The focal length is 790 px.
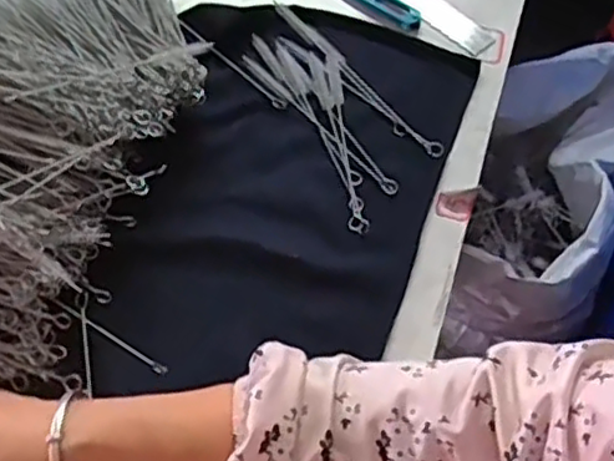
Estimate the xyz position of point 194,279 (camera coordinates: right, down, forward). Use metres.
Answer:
(-0.072, 0.032, 0.513)

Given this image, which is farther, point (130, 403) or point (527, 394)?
point (130, 403)

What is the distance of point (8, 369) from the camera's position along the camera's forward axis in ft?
1.53

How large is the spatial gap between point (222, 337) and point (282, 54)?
0.24 m

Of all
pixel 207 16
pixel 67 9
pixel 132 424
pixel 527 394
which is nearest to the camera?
pixel 527 394

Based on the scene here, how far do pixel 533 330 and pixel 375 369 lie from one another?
18.75 inches

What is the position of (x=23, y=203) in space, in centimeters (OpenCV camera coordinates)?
(-16.8, -1.6, 47.0)

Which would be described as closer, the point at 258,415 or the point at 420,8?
the point at 258,415

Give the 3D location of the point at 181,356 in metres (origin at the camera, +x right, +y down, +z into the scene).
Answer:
(-0.075, 0.076, 0.476)

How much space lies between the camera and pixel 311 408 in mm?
352

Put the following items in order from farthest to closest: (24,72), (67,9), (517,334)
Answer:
1. (517,334)
2. (67,9)
3. (24,72)

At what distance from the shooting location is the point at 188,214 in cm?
53.8

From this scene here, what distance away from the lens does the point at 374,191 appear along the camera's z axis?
1.818ft

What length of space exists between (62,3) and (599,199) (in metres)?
0.51

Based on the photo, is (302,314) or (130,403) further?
(302,314)

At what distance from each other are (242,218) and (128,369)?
0.422 feet

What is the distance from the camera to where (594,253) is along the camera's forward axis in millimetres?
717

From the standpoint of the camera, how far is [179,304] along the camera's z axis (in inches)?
19.77

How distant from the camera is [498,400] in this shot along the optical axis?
0.33 metres

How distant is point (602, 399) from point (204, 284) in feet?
0.90

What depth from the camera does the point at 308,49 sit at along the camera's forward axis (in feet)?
2.03

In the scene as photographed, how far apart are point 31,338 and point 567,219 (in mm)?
556

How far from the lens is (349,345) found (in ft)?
1.62
